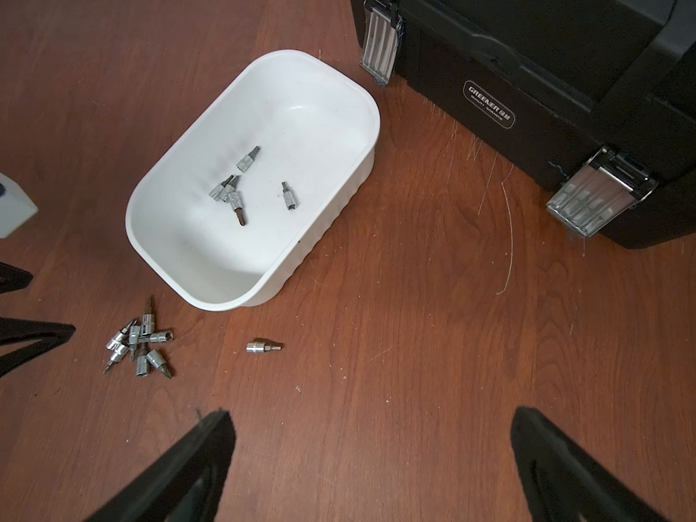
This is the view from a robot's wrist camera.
From the viewpoint of this photo, the big black toolbox seen at (x=607, y=91) is 197 millimeters away.
The white storage box seen at (x=222, y=247) is roughly 170 millimeters across.
The object referred to as the white storage box seen at (x=222, y=247) is roughly 250 millimeters long.
The distance from the camera to the white storage box seen at (x=222, y=247) is 324 millimeters.
